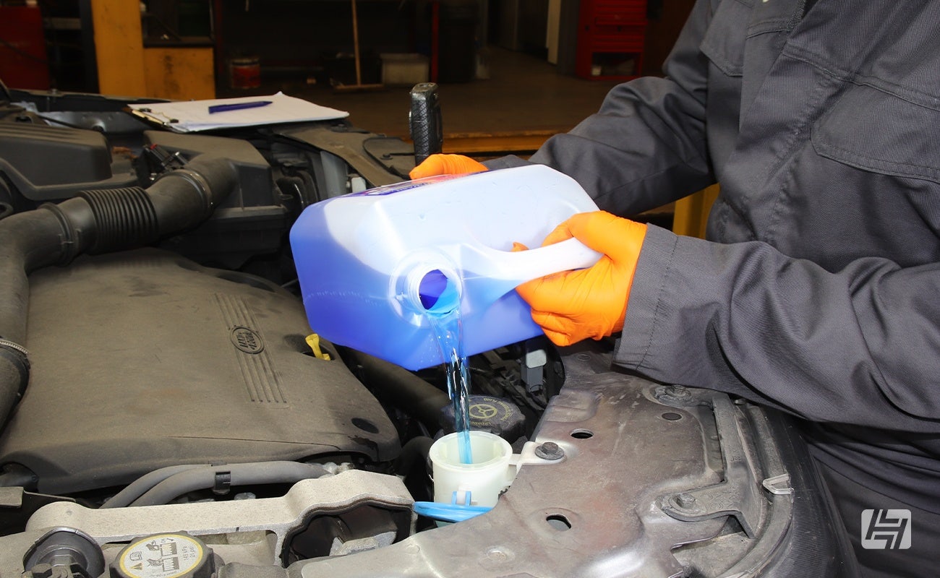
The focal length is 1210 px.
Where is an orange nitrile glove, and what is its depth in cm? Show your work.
Position in the image: (591, 285)
Edges: (552, 341), (622, 219)
Apparent size = √((622 - 552)² + (341 - 219)²) = 141 px
Real size ≈ 12.0 cm
Depth = focal length × real size / apparent size = 1210 × 12.0 / 141 = 103.0 cm
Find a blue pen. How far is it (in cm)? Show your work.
Position in the image: (237, 106)
Edges: (209, 110), (272, 100)
Apparent size = √((272 - 209)² + (110 - 100)²) = 64 px
Real size ≈ 9.1 cm
Depth = focal length × real size / apparent size = 1210 × 9.1 / 64 = 172.0 cm
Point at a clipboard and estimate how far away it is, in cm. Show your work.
Position in the image: (235, 116)
Edges: (134, 115), (348, 113)
Apparent size = √((348 - 134)² + (115 - 113)²) = 214 px
Real size ≈ 29.5 cm
Depth = focal length × real size / apparent size = 1210 × 29.5 / 214 = 166.8 cm
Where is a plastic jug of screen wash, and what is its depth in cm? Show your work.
Position in the image: (434, 260)
Edges: (301, 291), (595, 209)
Apparent size = √((595 - 301)² + (291 - 209)²) = 305 px
Real size ≈ 26.6 cm
Depth = focal length × real size / apparent size = 1210 × 26.6 / 305 = 105.5 cm
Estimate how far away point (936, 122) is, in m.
0.995
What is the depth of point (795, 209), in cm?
109.2
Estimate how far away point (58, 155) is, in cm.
137.4
